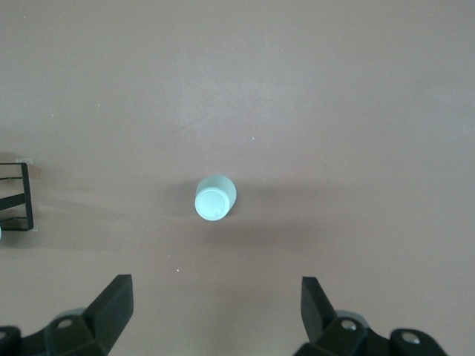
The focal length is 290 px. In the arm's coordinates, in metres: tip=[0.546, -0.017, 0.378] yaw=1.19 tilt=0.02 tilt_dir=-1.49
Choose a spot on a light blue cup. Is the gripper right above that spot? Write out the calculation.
Light blue cup: pixel (215, 199)
Going straight down, the gripper lands at: (234, 186)
Offset right in the image ≈ -0.029 m
Offset up in the image ≈ -0.009 m
Image right, in the arm's axes = (cos(yaw), sin(yaw)) = (cos(1.19), sin(1.19)) = (0.372, 0.928)
Image up, in the arm's axes = (-sin(yaw), cos(yaw)) = (-0.928, 0.372)
Move = offset right × image right + offset up × image up = -0.029 × (0.372, 0.928) + (-0.009) × (-0.928, 0.372) = (-0.002, -0.030) m
New position = tip + move = (0.546, -0.017) + (-0.002, -0.030) = (0.544, -0.047) m
Distance to move = √((-0.002)² + (-0.030)²) = 0.030 m
Lined up (within 0.02 m)? 0.030 ≥ 0.02, so no
